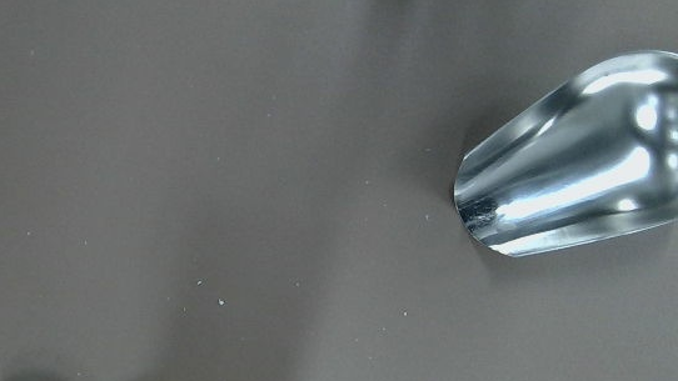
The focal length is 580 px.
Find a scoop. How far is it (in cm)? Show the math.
Location: (576, 171)
Opposite edges: (556, 89), (592, 241)
Size in the image = sqrt((592 - 556)**2 + (241 - 89)**2) = 156 px
True size ~ 9.2 cm
Depth = focal length * true size / size in the image = 580 * 9.2 / 156 = 34.2 cm
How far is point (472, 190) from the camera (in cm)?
35.7
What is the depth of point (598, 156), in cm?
33.6
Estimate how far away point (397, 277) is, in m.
0.369
